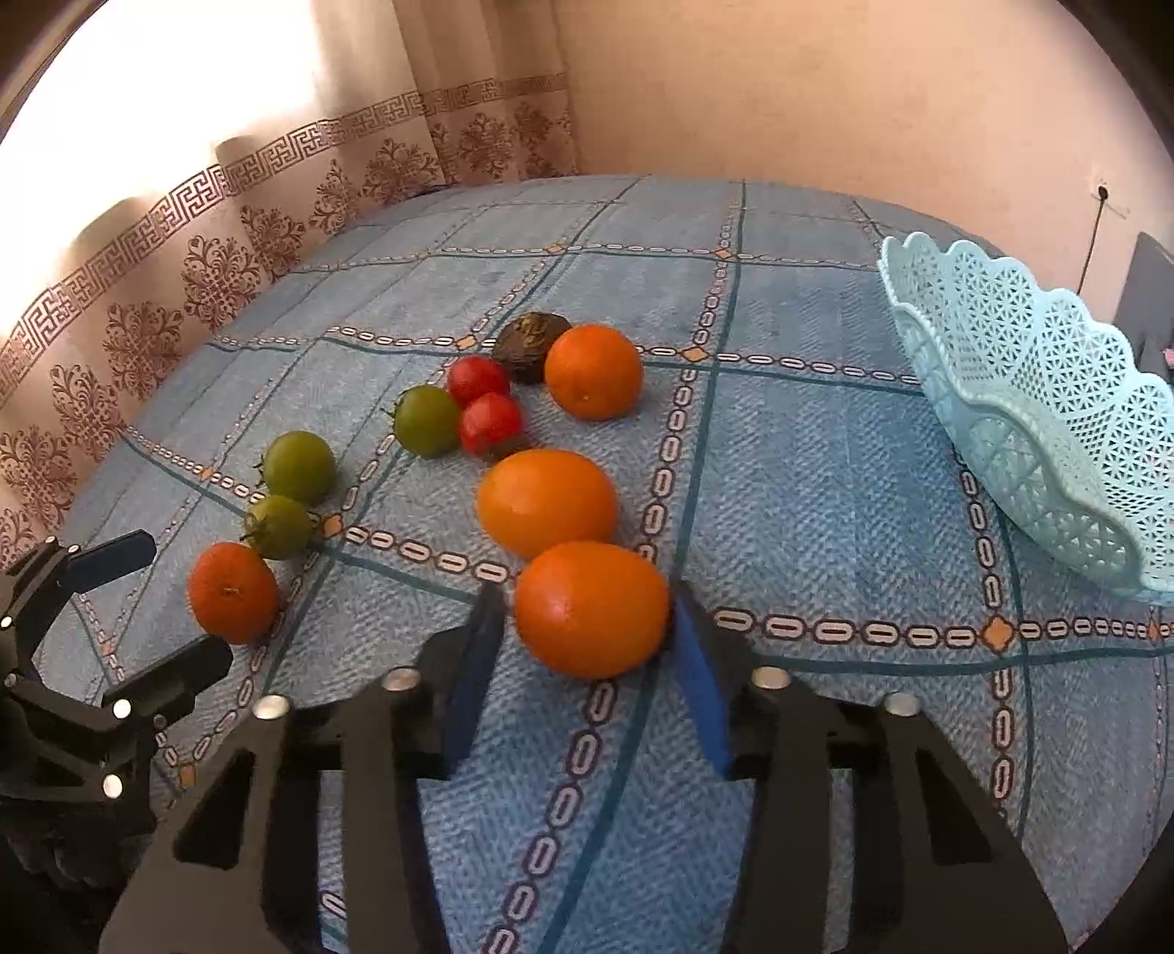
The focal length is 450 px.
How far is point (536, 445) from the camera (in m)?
0.181
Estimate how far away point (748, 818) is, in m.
0.085
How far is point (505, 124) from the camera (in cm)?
65.4
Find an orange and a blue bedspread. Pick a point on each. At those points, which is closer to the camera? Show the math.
Orange: at (588, 604), depth ≈ 10.6 cm
Blue bedspread: at (784, 468), depth ≈ 15.4 cm
Compare the depths: 10.6 < 15.4
Answer: orange
